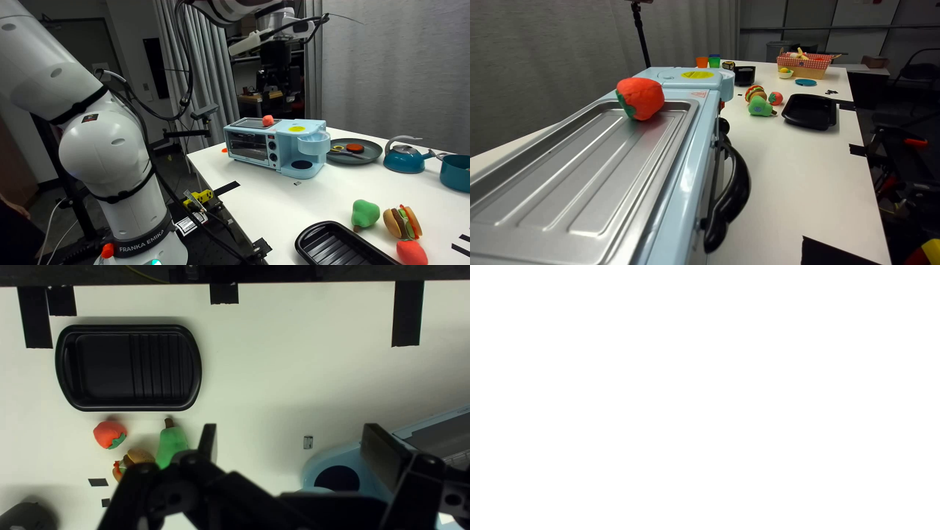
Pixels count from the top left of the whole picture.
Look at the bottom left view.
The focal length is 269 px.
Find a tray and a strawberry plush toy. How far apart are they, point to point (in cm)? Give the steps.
Tray: at (128, 408), depth ≈ 48.8 cm
Strawberry plush toy: at (109, 434), depth ≈ 48.5 cm
Gap in the image plane ≈ 5.8 cm
Depth gap = 48.8 - 48.5 = 0.3 cm
Distance = √(gap in the image plane² + depth gap²) = √(5.8² + 0.3²) = 5.8 cm
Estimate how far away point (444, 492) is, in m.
0.111
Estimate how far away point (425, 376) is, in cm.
50.3
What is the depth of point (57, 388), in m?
0.511
